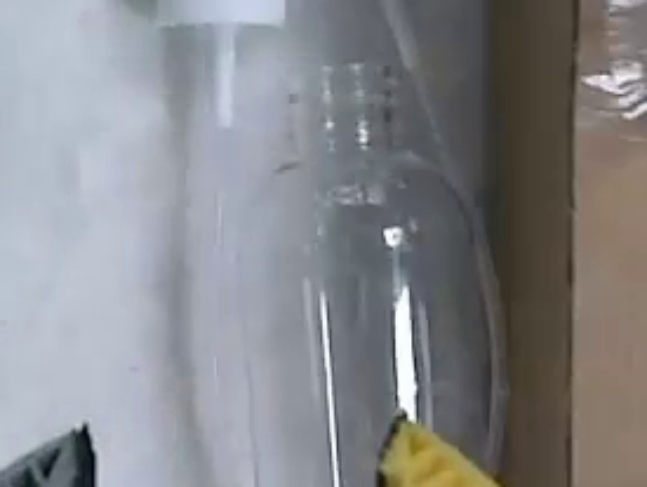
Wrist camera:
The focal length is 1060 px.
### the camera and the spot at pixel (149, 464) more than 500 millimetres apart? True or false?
false

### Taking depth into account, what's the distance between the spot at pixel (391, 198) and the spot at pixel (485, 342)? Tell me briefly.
distance from the spot at pixel (391, 198) to the spot at pixel (485, 342) is roughly 36 millimetres

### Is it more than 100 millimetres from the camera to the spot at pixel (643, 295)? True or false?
true

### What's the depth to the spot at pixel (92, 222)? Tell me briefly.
From the viewpoint of this photo, the spot at pixel (92, 222) is 212 millimetres away.

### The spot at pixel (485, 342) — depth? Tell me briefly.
The spot at pixel (485, 342) has a depth from the camera of 226 millimetres.

